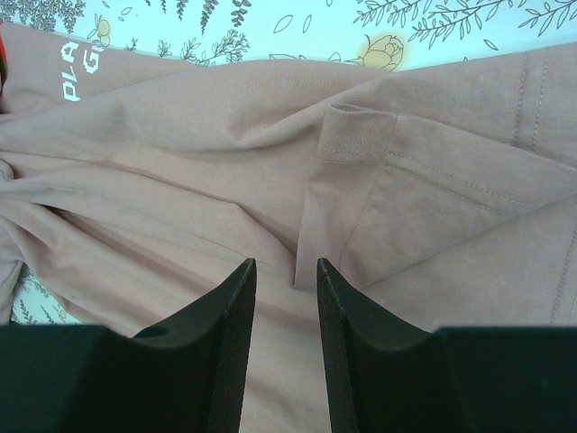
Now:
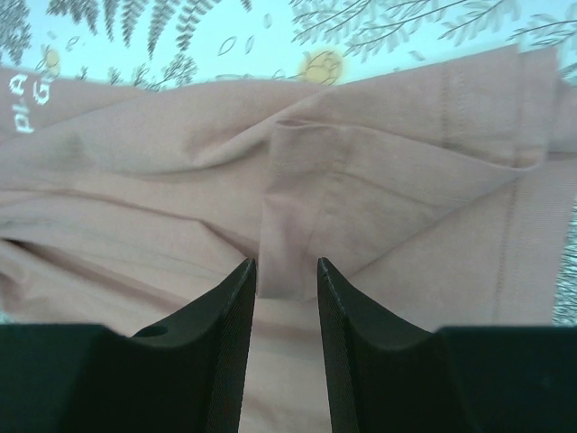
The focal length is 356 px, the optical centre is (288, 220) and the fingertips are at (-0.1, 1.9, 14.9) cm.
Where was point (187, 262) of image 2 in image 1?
[221, 246]
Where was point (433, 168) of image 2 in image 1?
[499, 167]
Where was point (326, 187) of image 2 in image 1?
[376, 179]
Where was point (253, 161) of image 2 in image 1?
[301, 146]
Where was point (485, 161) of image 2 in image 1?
[562, 163]
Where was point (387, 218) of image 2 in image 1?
[440, 218]
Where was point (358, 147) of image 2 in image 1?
[416, 139]
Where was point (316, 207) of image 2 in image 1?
[362, 200]
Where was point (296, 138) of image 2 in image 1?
[349, 125]
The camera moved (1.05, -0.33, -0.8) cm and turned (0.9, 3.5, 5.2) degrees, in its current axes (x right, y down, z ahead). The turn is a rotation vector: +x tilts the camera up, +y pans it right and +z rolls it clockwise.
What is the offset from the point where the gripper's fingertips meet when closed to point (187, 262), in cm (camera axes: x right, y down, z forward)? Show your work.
In image 1: (221, 246)
Lens distortion: small
With the camera's turn undone = (221, 246) rotated by (-0.9, -3.5, -5.2) degrees = (201, 259)
Disparity in x = 201 - 187 = 14 px
Pixels from centre = 201 - 288 = -87 px
Depth = (focal length × move right - pixels from centre × move ahead) / disparity = (356 × 1.05 - (-87) × (-0.8)) / 14 = (373.8 - 69.6) / 14 = 304.2 / 14 = 21.7 cm
Right of the camera = (x - centre x) × depth / focal length = (187 - 288) × 21.7 / 356 = -6.2 cm
Down from the camera = (y - centre y) × depth / focal length = (262 - 220) × 21.7 / 356 = 2.6 cm
From the fingertips = (right, down, depth) - fingertips = (-6.2, 2.6, 21.7) - (-0.1, 1.9, 14.9) = (-6.1, 0.7, 6.8) cm
If I closed now, would that point be between the fingertips? no
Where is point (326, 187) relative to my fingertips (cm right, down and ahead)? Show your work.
In image 1: (376, 179)
Lens distortion: small
With the camera's turn undone = (376, 179) rotated by (-0.9, -3.5, -5.2) degrees = (349, 178)
Disparity in x = 349 - 326 = 23 px
Pixels from centre = 349 - 288 = 61 px
Depth = (focal length × move right - pixels from centre × move ahead) / disparity = (356 × 1.05 - 61 × (-0.8)) / 23 = (373.8 - (-48.8)) / 23 = 422.6 / 23 = 18.4 cm
Right of the camera = (x - centre x) × depth / focal length = (326 - 288) × 18.4 / 356 = 2.0 cm
Down from the camera = (y - centre y) × depth / focal length = (187 - 220) × 18.4 / 356 = -1.7 cm
From the fingertips = (right, down, depth) - fingertips = (2.0, -1.7, 18.4) - (-0.1, 1.9, 14.9) = (2.1, -3.6, 3.5) cm
If I closed now, would that point be between the fingertips? no
